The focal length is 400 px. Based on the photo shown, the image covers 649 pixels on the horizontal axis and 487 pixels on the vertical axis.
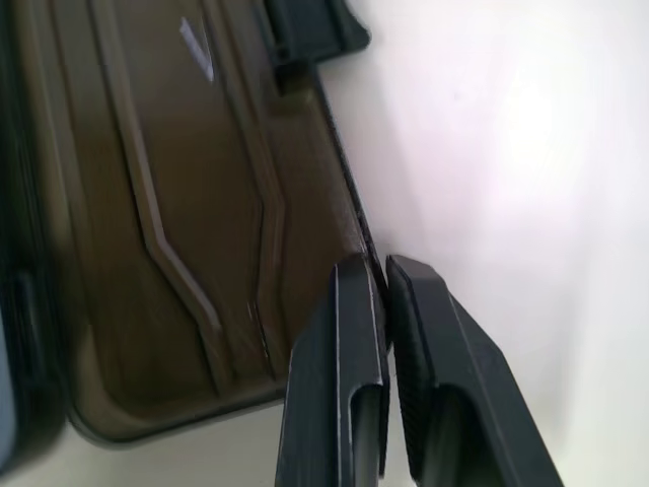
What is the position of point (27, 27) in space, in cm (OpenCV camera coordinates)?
(-8.1, -6.0, 11.0)

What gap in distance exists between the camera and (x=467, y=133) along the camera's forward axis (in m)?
0.11

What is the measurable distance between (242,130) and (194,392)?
0.213ft

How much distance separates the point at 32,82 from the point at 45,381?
7.6cm

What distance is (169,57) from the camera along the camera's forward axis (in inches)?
4.20

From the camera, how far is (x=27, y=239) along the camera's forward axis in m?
0.10

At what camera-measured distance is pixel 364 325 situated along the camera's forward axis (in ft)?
0.22

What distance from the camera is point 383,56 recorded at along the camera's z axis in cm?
11.7

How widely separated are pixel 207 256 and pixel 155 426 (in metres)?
0.04

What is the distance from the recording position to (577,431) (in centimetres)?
9.7

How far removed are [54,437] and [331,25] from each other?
4.82 inches

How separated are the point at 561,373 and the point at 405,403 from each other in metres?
0.06

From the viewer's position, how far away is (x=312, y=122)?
0.335 feet

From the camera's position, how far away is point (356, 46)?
0.10 meters

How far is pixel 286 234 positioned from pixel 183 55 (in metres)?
0.06

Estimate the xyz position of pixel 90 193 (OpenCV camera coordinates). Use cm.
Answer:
(-5.8, -1.3, 10.0)

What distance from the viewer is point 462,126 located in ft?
0.37

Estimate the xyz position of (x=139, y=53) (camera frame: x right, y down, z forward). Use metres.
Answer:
(-0.049, -0.051, 0.107)
